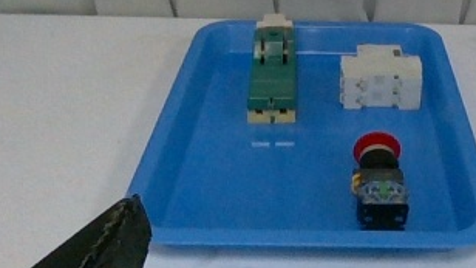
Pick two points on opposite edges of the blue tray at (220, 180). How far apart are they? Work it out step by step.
True size: about 25.7 cm
Edge pixels: (152, 133), (472, 137)
Size in pixels = sqrt((472 - 152)^2 + (137 - 133)^2) = 320 px
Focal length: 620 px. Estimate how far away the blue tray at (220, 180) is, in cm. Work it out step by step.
Depth = focal length * true size / size in pixels = 620 * 25.7 / 320 = 49.8 cm
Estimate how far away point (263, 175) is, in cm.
50.1
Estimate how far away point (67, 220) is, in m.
0.455
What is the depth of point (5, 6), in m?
0.733
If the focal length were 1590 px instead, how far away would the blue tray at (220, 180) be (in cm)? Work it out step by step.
Depth = focal length * true size / size in pixels = 1590 * 25.7 / 320 = 127.7 cm
